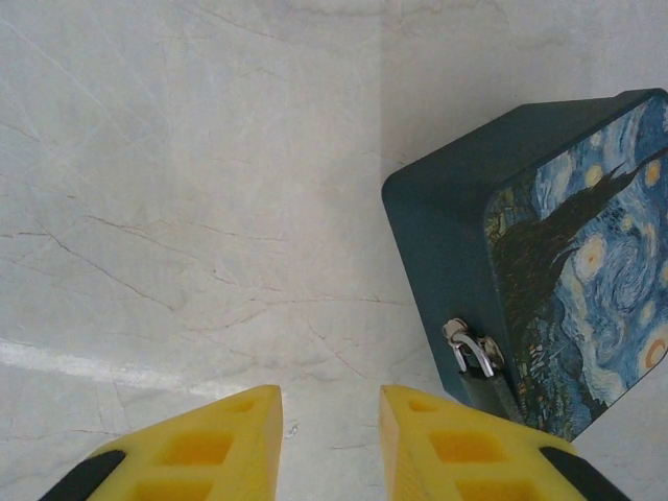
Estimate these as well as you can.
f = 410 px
Could you work out the distance between the tin at x=449, y=240 and the surface at x=508, y=252? Answer in cm. Digits only.
Answer:
2.6
Not the pixel distance, the real one: how far is the surface at x=233, y=134 from the surface at x=64, y=73? Answer in cm. Digits only.
Answer:
6.7
How distant is the surface at x=47, y=471 from the surface at x=87, y=52? Answer in cm. Digits only.
Answer:
18.2
Tell me how far into the scene the surface at x=64, y=73 sits, measured from the camera. Answer in cm. Digits only.
Answer:
15.3
Determine whether the tin at x=449, y=240 or the surface at x=556, y=440 is closer to the camera.
Answer:
surface at x=556, y=440
Where along the depth axis is the surface at x=508, y=252, counting from the camera? Answer in cm. Digits only.
Answer:
17.2
distance the surface at x=556, y=440 and the surface at x=43, y=349
Answer in cm. Digits only.
Answer:
19.1
